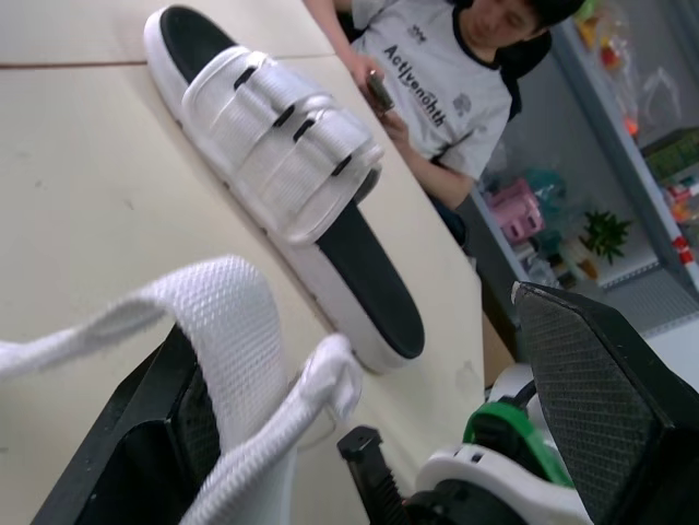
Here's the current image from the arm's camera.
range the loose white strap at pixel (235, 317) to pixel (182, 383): 1.3 cm
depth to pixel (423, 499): 15.3 cm
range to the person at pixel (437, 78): 102.0 cm
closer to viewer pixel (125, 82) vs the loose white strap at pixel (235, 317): the loose white strap at pixel (235, 317)
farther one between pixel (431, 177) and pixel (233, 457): pixel (431, 177)
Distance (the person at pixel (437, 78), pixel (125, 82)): 92.9 cm
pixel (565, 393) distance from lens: 8.0 cm
